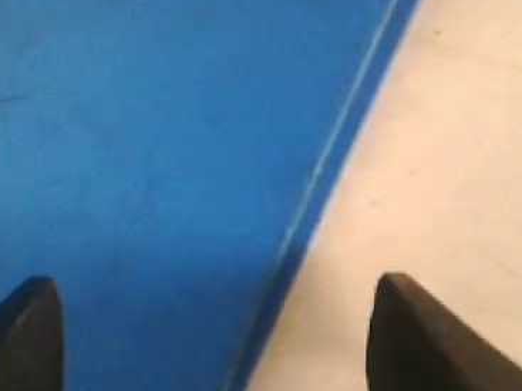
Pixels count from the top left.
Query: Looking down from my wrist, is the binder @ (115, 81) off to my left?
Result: Yes
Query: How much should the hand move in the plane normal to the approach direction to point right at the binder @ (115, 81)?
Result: Left: 0.8 inches, up: 1.2 inches
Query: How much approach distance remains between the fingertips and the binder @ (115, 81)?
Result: 1.9 inches
